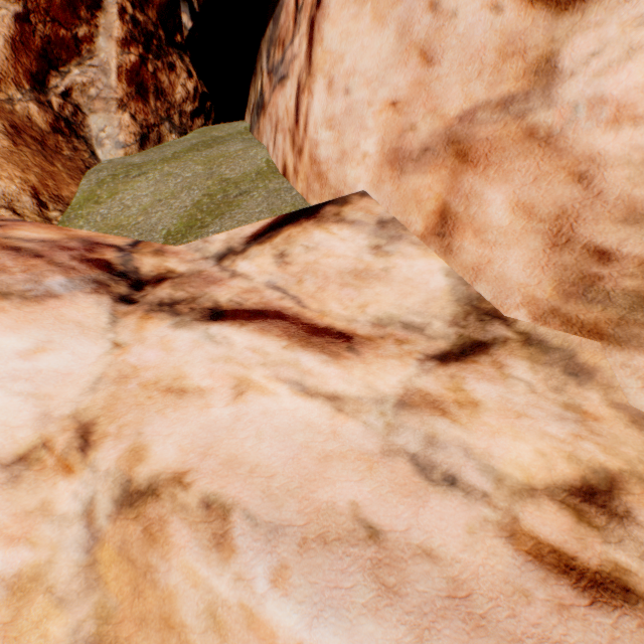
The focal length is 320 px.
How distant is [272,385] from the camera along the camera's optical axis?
2818 mm

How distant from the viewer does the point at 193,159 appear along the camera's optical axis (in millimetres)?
8273

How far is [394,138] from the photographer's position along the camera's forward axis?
4.18 m

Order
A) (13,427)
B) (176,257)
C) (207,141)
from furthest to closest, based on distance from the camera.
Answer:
1. (207,141)
2. (176,257)
3. (13,427)

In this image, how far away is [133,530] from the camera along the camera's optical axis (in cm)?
211

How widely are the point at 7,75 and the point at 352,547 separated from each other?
10.7 meters

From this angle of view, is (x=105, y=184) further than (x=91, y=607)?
Yes

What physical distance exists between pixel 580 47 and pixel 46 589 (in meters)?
5.51

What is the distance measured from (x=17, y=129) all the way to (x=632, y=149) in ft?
33.5

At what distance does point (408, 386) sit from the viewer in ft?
9.25

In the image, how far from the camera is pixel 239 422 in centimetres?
254

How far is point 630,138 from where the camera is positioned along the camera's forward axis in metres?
2.43

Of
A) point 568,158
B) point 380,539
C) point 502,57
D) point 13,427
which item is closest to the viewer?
point 380,539

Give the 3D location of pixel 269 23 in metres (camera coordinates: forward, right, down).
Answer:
(7.95, -1.30, -7.37)

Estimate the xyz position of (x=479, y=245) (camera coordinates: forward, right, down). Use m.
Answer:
(3.42, 1.67, -0.82)

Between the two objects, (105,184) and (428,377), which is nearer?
(428,377)

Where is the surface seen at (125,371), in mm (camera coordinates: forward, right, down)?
(2922, -1785, 452)

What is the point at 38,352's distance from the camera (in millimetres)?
2889

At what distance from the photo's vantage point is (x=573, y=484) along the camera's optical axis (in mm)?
2084

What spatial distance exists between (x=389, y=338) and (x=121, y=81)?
10283 mm

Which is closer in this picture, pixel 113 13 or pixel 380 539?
pixel 380 539

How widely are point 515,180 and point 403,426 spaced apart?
2543 millimetres

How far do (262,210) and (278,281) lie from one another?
8.95 feet
